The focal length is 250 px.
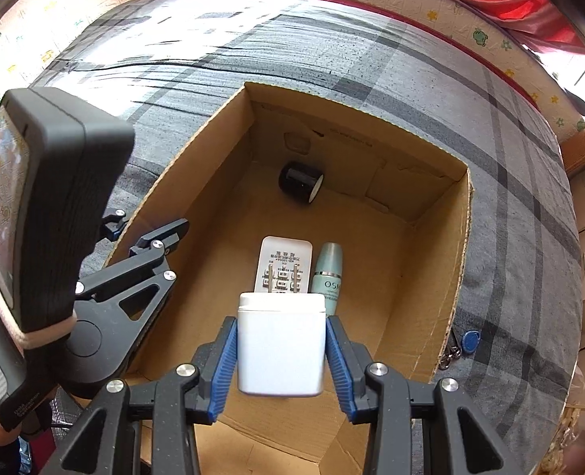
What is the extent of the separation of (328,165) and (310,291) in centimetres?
13.0

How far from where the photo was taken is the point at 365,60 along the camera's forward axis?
0.40 meters

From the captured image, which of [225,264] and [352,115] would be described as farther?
[225,264]

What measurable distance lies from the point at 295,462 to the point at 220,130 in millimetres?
305

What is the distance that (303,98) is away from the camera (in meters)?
0.19

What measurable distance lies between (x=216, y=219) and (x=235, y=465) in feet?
0.78

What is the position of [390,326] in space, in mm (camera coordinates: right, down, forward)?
(95, 84, 213)

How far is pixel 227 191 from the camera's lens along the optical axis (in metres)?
0.26

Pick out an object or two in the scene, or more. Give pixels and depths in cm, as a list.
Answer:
- open cardboard box (464, 238): 14.3 cm
- teal bottle (329, 270): 21.8 cm
- white plug charger (281, 350): 10.0 cm
- blue key fob (470, 338): 21.9 cm
- black cylinder (299, 182): 24.6 cm
- white remote (287, 254): 22.2 cm

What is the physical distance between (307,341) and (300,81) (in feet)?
1.31

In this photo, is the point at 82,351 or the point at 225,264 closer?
the point at 82,351

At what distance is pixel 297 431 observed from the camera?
182 millimetres

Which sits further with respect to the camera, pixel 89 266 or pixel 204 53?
pixel 204 53

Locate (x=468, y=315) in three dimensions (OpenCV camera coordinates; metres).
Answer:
(0.214, 0.088, 0.232)

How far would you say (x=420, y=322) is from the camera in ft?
0.52

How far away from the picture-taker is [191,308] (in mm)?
223

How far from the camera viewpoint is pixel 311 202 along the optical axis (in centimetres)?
27.0

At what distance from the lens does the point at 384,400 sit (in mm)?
57
